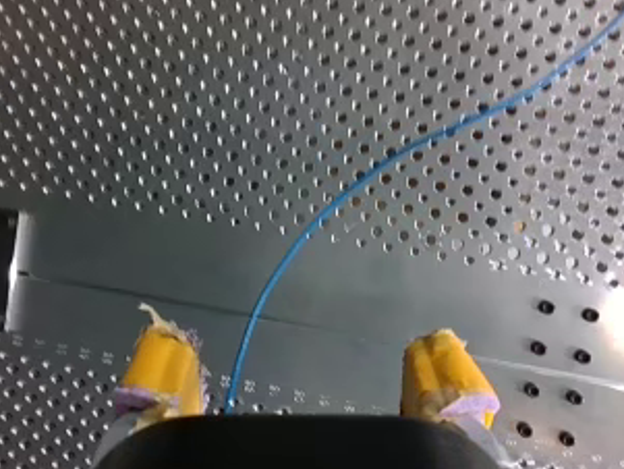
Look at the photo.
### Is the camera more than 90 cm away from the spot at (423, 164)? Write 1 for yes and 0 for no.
0

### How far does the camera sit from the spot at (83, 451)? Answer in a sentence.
Along the camera's viewing axis, the spot at (83, 451) is 50.3 cm out.

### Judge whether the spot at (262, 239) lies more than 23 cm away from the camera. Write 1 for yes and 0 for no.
1

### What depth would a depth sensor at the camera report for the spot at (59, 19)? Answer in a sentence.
The image puts the spot at (59, 19) at a depth of 50.3 cm.

